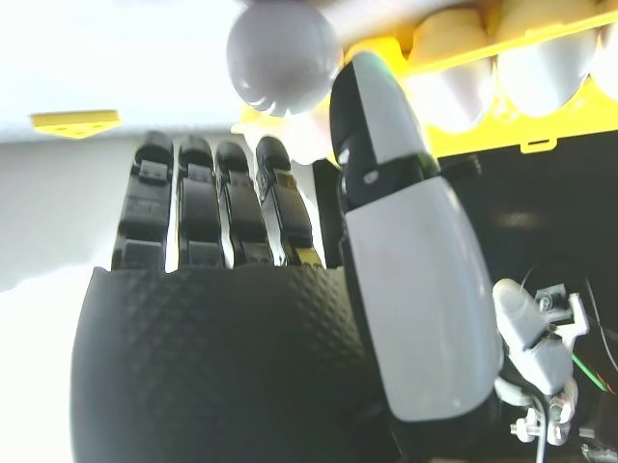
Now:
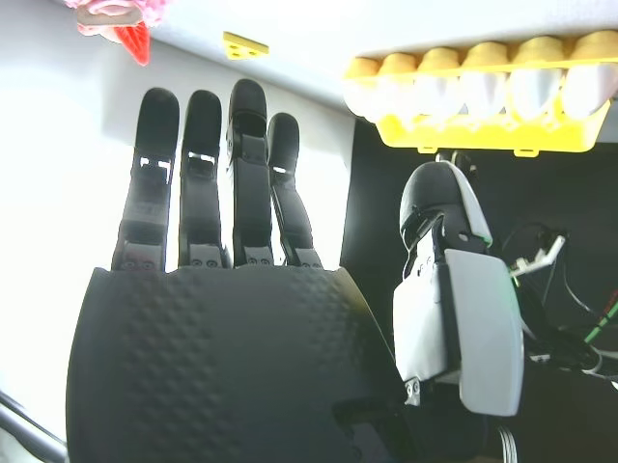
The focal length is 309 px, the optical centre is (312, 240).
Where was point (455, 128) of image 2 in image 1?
[425, 133]
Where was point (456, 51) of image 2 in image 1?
[394, 39]
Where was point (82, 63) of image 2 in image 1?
out of view
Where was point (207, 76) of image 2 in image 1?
[79, 159]
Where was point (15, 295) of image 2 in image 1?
out of view
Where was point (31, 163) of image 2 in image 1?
out of view
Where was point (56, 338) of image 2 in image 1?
out of view
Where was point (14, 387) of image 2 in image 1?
out of view
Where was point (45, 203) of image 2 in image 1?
out of view
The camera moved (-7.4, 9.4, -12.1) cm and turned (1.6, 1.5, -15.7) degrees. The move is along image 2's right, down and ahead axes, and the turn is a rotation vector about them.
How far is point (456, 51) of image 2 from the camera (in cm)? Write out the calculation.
Match in image 1: (394, 39)
Lens distortion: too large to triangulate
Estimated depth ≈ 29.7 cm
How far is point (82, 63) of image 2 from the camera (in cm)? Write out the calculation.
Match in image 1: out of view, so can't triangulate
Estimated depth ≈ 34.0 cm
